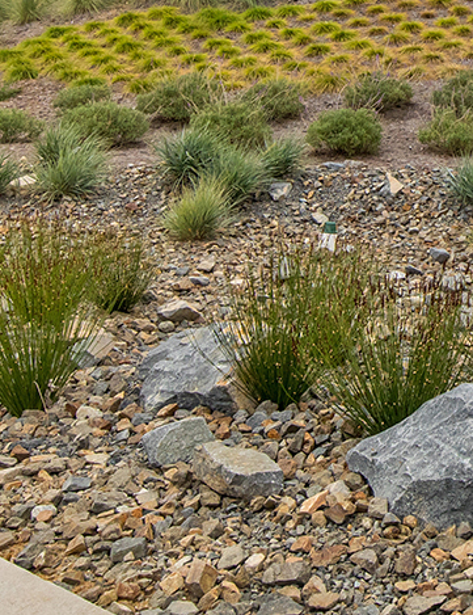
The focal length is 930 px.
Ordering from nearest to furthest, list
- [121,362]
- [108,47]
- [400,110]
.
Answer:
[121,362] < [400,110] < [108,47]

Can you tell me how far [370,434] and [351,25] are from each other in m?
13.2

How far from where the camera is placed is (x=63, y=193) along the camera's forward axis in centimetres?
960

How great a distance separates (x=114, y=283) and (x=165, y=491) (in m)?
2.49

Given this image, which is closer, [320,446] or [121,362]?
[320,446]

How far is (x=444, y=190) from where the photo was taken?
9604 millimetres

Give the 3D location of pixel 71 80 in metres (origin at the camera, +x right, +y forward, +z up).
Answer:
(-2.74, 15.14, 3.76)

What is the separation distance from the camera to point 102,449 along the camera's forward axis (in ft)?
14.4

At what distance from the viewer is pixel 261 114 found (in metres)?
11.6

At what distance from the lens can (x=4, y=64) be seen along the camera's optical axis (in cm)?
1682

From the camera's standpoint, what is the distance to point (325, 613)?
10.4 feet

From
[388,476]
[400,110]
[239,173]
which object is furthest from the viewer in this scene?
[400,110]

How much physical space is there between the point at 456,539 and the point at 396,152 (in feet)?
27.0

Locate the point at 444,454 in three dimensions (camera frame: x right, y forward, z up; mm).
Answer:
(792, 3667, -552)

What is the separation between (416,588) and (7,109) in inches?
458

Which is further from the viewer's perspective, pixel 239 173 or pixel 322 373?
pixel 239 173

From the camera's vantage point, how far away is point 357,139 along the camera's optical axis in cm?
1081

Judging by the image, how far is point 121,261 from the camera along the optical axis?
628cm

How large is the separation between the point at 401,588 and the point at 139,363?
2373 mm

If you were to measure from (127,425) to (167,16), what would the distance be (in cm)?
1418

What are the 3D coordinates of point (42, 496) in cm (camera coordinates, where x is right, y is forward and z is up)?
(-81, 397, -78)

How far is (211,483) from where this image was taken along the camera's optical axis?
3.94 metres

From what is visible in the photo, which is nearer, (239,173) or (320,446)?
(320,446)
